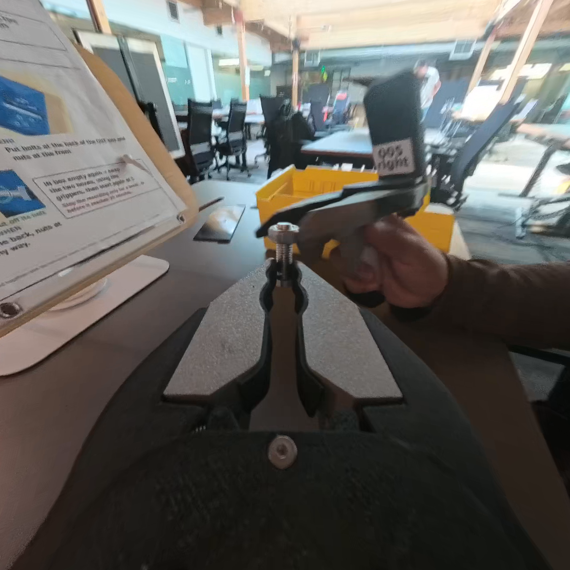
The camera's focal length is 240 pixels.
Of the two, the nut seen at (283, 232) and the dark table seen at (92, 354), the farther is the dark table.
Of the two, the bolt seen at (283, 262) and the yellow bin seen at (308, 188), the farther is the yellow bin.
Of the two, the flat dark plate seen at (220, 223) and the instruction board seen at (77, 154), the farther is the flat dark plate.
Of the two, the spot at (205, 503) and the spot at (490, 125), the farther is the spot at (490, 125).
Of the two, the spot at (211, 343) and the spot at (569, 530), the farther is the spot at (569, 530).
